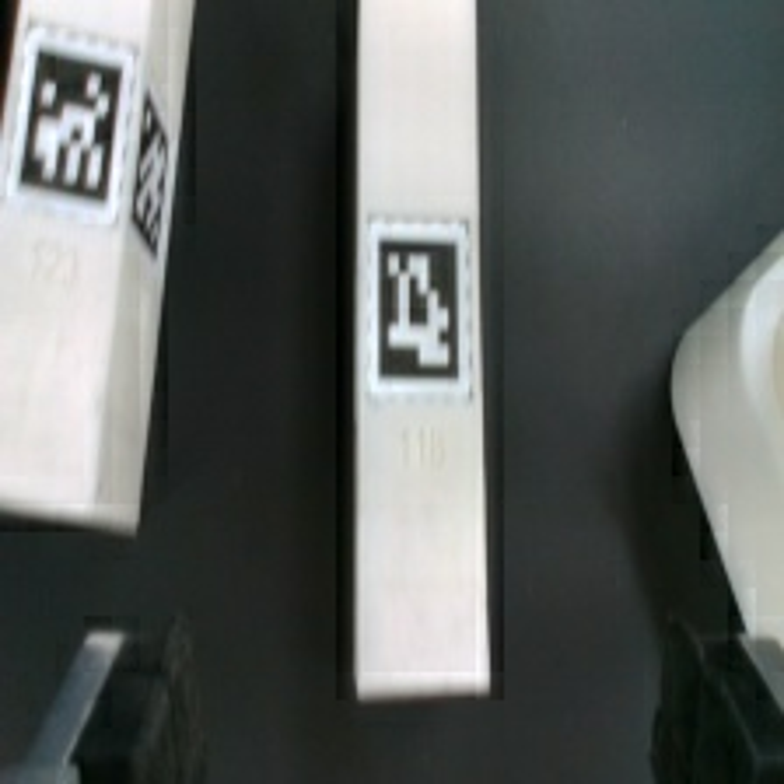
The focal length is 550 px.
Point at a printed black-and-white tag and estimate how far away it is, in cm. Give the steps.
Position in the image: (421, 281)
Edge pixels: (372, 309), (467, 309)
Span in the image = 467 - 372 = 95 px
Real span: about 2.3 cm
Distance = focal length * real span / span in the image = 550 * 2.3 / 95 = 13.3 cm
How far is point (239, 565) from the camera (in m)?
0.152
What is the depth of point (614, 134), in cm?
17.8
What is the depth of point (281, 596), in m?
0.152
